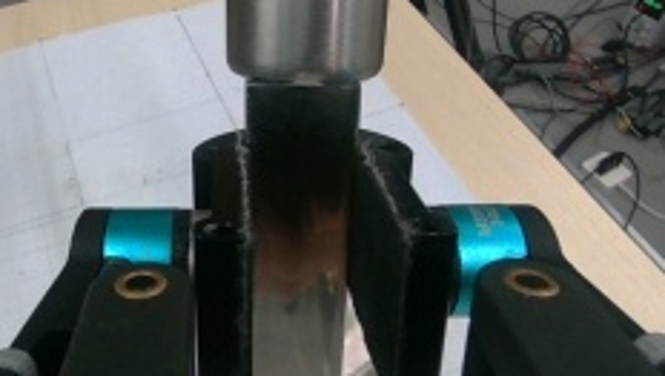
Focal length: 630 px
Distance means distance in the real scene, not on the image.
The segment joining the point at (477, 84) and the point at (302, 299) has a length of 49.9 cm.
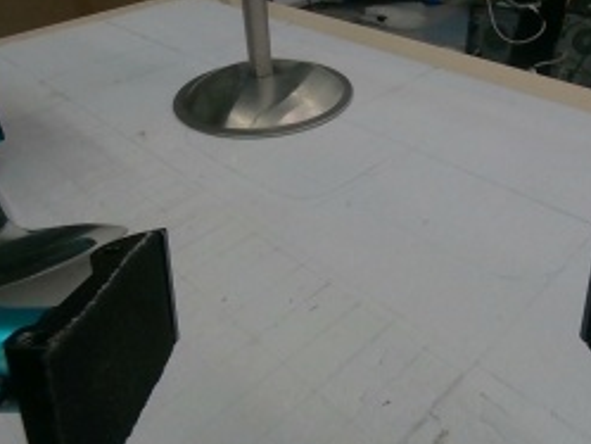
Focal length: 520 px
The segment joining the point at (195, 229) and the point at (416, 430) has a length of 16.7 cm.
